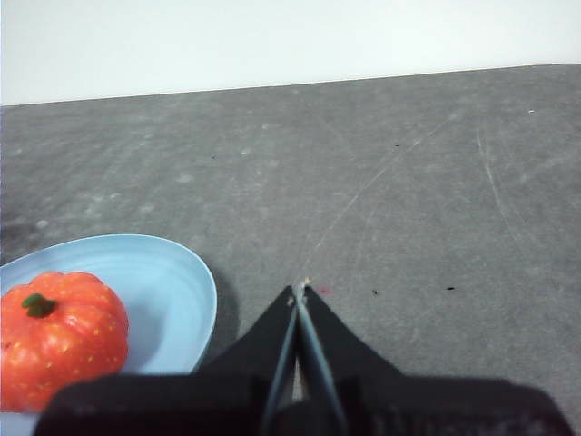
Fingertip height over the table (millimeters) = 116
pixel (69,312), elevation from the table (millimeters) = 57
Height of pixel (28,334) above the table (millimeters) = 59
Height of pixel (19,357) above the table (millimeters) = 55
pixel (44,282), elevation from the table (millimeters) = 59
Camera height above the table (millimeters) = 213
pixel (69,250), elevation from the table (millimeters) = 21
